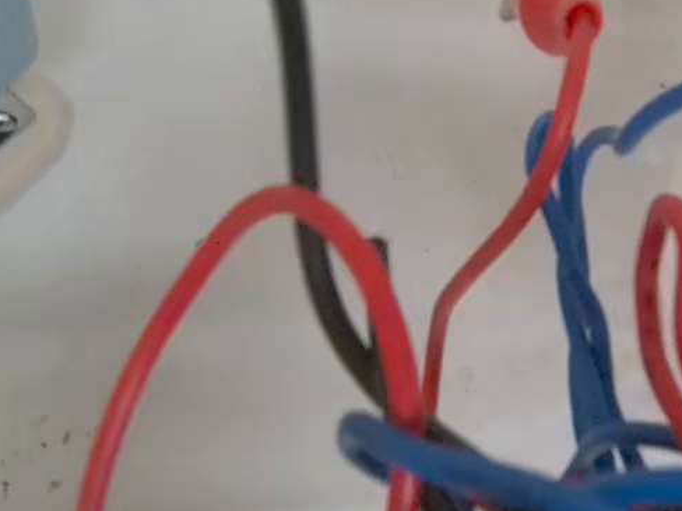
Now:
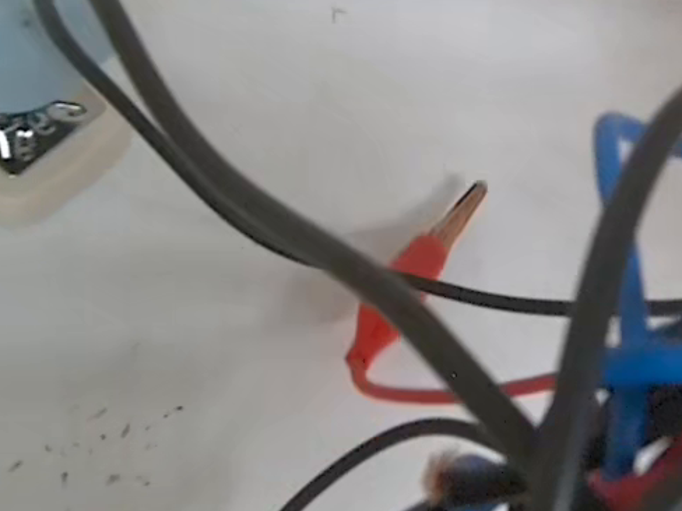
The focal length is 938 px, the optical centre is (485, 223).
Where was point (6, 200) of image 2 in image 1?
out of view
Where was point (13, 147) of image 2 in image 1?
out of view
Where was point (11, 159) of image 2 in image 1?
out of view
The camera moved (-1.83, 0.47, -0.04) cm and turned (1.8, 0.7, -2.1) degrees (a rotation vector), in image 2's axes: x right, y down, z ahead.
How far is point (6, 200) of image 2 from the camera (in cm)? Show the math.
In image 1: out of view, so can't triangulate
Depth ≈ 20.5 cm
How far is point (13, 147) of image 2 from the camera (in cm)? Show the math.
In image 1: out of view, so can't triangulate
Depth ≈ 20.7 cm
